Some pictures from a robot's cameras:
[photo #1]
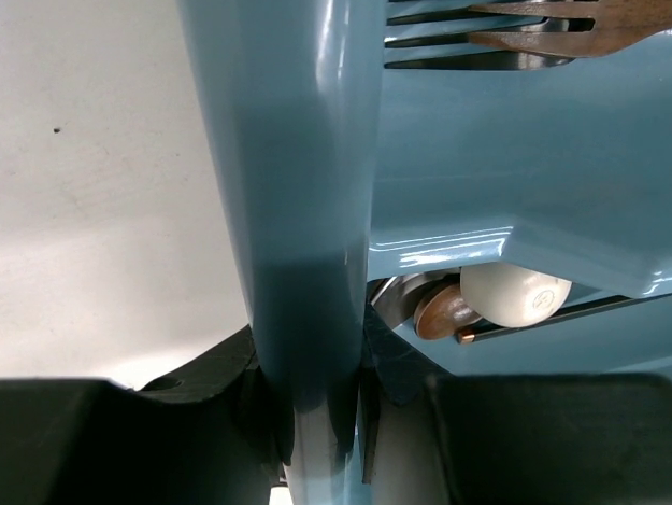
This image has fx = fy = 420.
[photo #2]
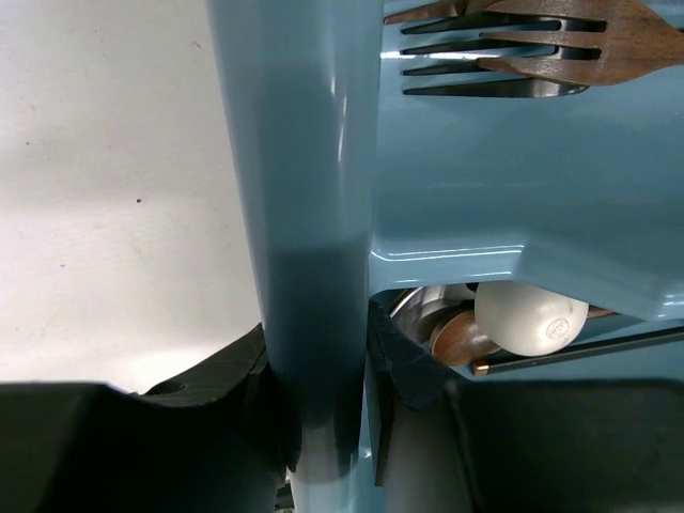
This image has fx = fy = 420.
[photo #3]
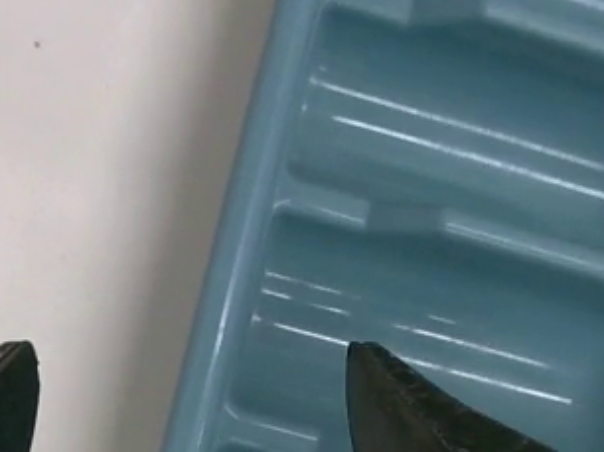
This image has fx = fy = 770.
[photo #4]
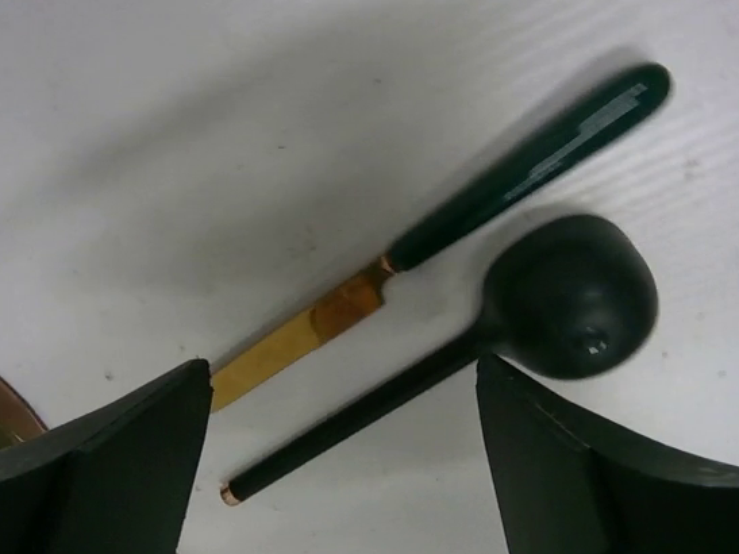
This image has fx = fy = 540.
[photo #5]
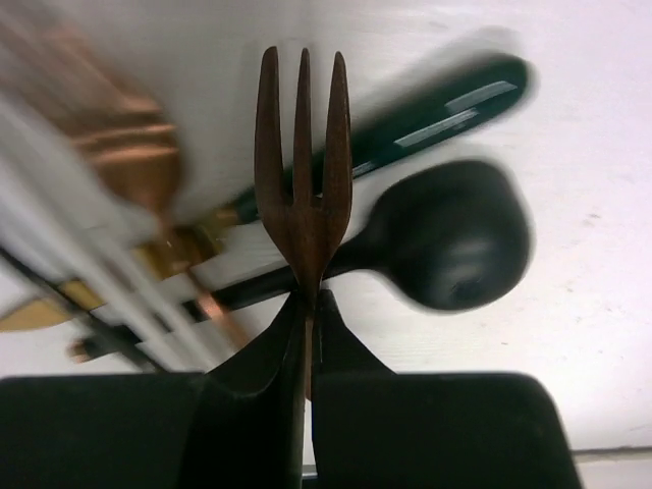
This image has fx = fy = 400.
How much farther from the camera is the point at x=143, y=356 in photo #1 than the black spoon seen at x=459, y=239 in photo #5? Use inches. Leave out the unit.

4.0

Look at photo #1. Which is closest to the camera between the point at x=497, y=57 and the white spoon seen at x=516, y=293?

point at x=497, y=57

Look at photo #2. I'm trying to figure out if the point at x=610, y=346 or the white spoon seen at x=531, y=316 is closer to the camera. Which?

white spoon seen at x=531, y=316

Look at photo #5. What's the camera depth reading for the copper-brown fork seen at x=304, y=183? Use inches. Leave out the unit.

4.2

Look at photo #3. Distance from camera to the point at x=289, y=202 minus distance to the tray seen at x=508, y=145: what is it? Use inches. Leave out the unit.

-3.1

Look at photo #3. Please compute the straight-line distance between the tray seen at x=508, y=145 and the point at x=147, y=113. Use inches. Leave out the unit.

8.5

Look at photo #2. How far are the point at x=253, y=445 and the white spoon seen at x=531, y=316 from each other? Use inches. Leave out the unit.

5.5

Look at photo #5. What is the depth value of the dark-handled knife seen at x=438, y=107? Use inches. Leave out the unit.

3.9

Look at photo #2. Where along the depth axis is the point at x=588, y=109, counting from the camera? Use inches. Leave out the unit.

6.1

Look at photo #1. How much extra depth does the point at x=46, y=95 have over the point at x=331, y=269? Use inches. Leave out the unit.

2.0

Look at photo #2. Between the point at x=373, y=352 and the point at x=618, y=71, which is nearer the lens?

point at x=373, y=352

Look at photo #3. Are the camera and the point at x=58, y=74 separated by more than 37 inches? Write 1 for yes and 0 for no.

0

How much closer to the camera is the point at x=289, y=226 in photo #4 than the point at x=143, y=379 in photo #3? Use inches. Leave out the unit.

9.9

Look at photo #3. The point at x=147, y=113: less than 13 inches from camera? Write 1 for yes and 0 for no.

0

